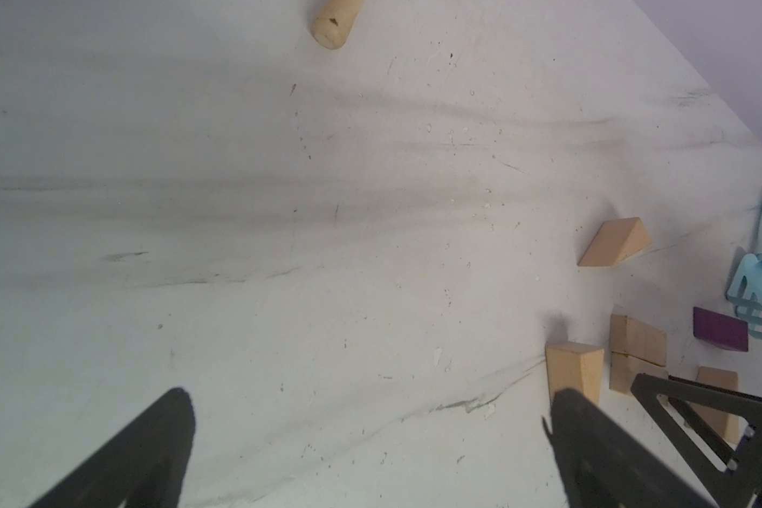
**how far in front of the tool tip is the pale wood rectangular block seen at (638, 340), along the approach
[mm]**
162 mm

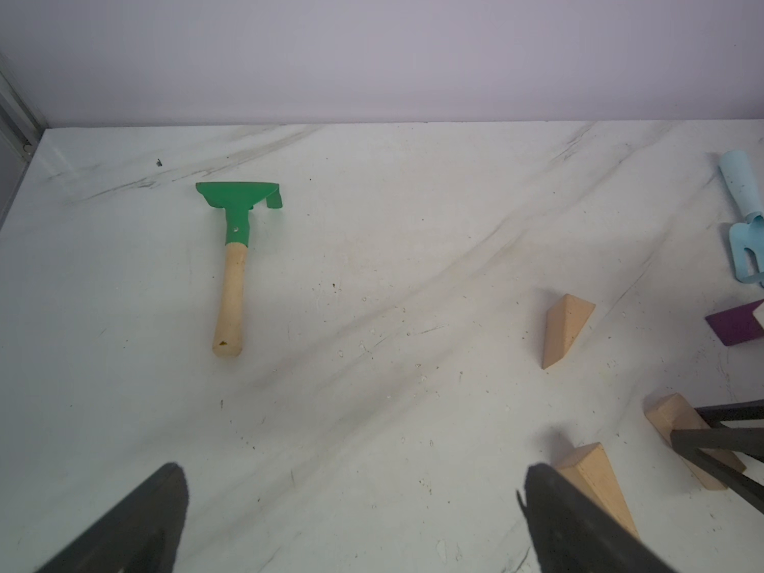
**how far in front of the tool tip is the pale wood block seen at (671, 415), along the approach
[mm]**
133 mm

